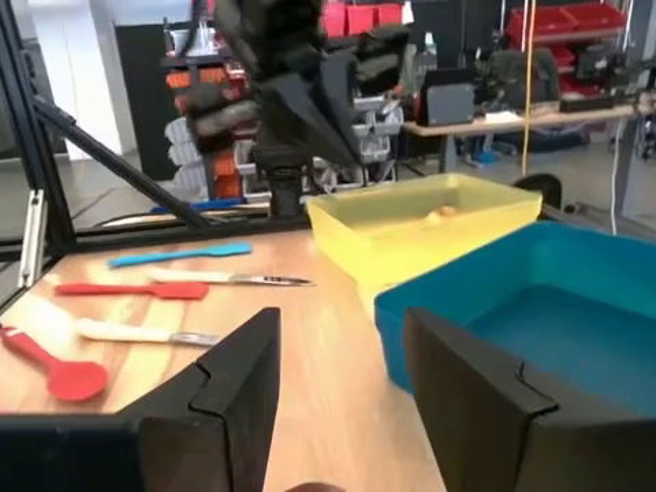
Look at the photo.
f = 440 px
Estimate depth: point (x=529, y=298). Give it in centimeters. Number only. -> 45.8
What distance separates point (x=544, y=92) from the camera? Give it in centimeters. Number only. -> 270.2
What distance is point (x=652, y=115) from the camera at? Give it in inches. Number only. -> 100.8
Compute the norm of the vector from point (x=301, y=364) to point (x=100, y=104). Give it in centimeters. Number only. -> 486.1
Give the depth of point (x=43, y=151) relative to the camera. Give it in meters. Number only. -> 0.609
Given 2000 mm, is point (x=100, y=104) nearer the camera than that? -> no
